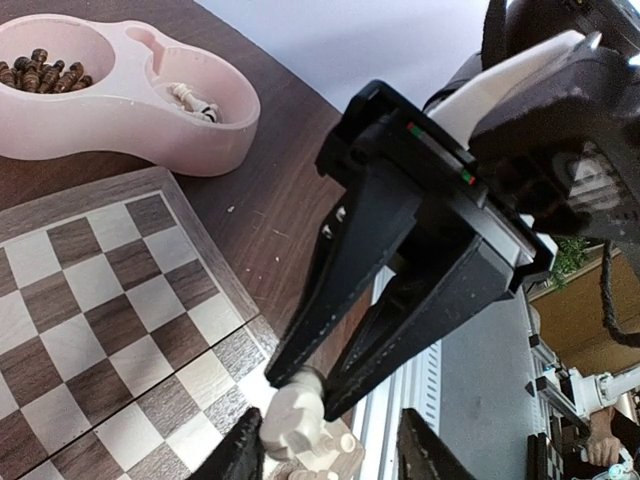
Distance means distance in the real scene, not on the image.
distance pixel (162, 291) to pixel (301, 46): 516 millimeters
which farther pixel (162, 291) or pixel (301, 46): pixel (301, 46)
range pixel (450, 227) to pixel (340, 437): 161 millimeters
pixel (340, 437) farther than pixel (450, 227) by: 89 millimeters
